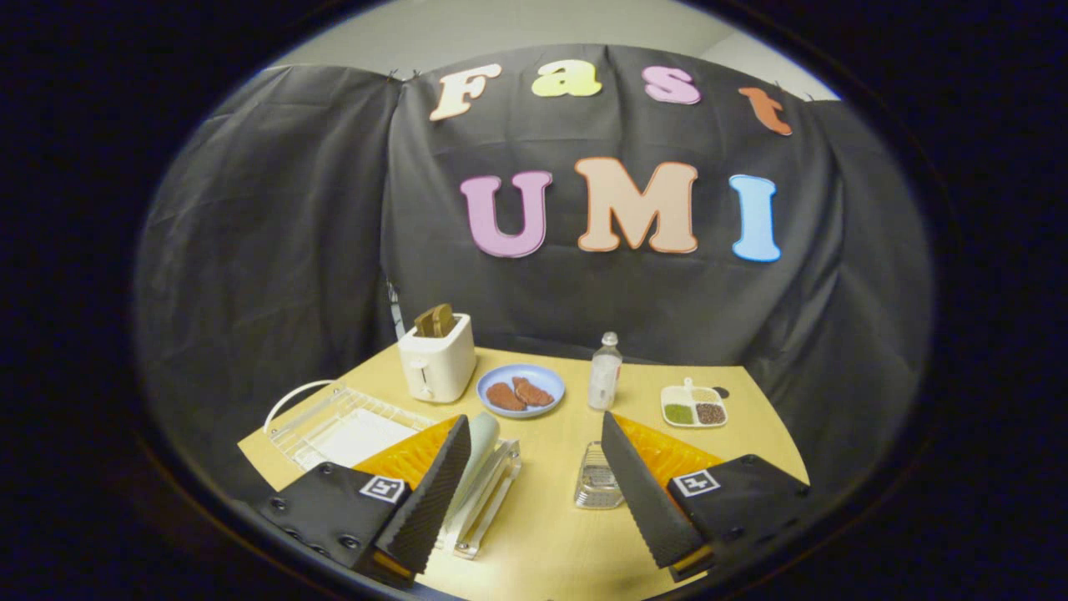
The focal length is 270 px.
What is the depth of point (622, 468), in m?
0.099
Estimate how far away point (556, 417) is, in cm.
51.2
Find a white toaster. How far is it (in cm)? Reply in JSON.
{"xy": [435, 357], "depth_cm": 51.0}
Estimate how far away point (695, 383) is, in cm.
59.3
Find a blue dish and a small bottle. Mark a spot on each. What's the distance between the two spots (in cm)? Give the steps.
Blue dish: at (543, 376), depth ~ 65.0 cm
Small bottle: at (606, 368), depth ~ 49.9 cm
Offset in the image plane ~ 13.2 cm
Depth offset = 65.0 - 49.9 = 15.1 cm
Straight-line distance = sqrt(offset in the image plane**2 + depth offset**2) = sqrt(13.2**2 + 15.1**2) = 20.1 cm
